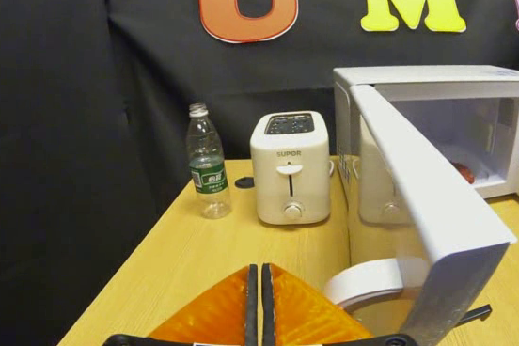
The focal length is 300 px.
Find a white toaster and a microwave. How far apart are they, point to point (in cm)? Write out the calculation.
White toaster: pixel (290, 139), depth ~ 47.1 cm
Microwave: pixel (448, 130), depth ~ 63.1 cm
Offset in the image plane ~ 40.1 cm
Depth offset = 63.1 - 47.1 = 16.0 cm
Distance = sqrt(offset in the image plane**2 + depth offset**2) = sqrt(40.1**2 + 16.0**2) = 43.2 cm
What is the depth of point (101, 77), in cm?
72.7
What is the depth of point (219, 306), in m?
0.101
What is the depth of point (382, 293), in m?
0.111
